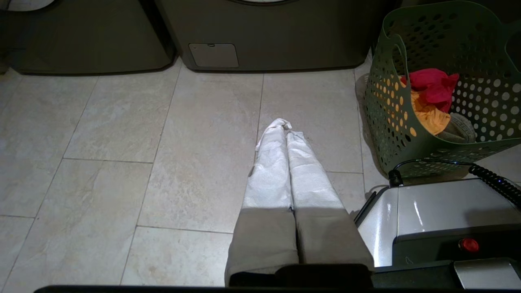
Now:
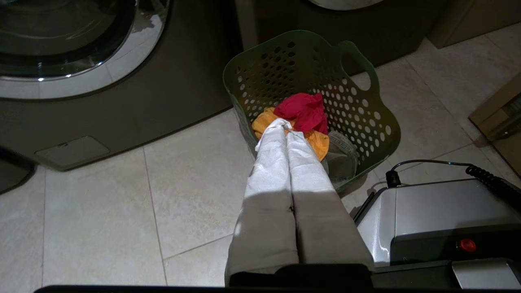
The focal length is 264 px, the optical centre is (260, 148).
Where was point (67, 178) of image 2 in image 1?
[196, 78]
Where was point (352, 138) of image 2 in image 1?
[476, 125]
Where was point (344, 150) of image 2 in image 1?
[464, 133]
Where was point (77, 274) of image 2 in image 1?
[184, 151]
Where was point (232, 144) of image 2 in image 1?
[343, 99]
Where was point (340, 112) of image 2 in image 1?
[474, 96]
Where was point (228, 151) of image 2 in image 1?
[337, 103]
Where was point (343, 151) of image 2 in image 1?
[461, 134]
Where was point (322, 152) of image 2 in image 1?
[438, 129]
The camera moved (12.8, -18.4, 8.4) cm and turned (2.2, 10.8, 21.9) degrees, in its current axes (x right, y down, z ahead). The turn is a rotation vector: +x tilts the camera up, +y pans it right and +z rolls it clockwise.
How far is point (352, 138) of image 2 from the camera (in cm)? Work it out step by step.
Match in image 1: (476, 125)
Lens distortion: small
Without the rotation = (476, 125) rotated by (-2.2, -10.8, -21.9) degrees = (385, 76)
Disparity in y = 76 - 138 = -62 px
Pixels from centre = 76 - 148 = -72 px
Depth = (focal length · move down - pixels from centre · move ahead) / disparity = (264 · (-18.4) - (-72) · 8.4) / (-62) = (-4857.6 - (-604.8)) / (-62) = -4252.8 / (-62) = 68.6 cm
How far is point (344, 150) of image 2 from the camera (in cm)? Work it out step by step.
Match in image 1: (464, 133)
Lens distortion: small
Without the rotation = (464, 133) rotated by (-2.2, -10.8, -21.9) degrees = (379, 86)
Disparity in y = 86 - 150 = -64 px
Pixels from centre = 86 - 148 = -62 px
Depth = (focal length · move down - pixels from centre · move ahead) / disparity = (264 · (-18.4) - (-62) · 8.4) / (-64) = (-4857.6 - (-520.8)) / (-64) = -4336.8 / (-64) = 67.8 cm
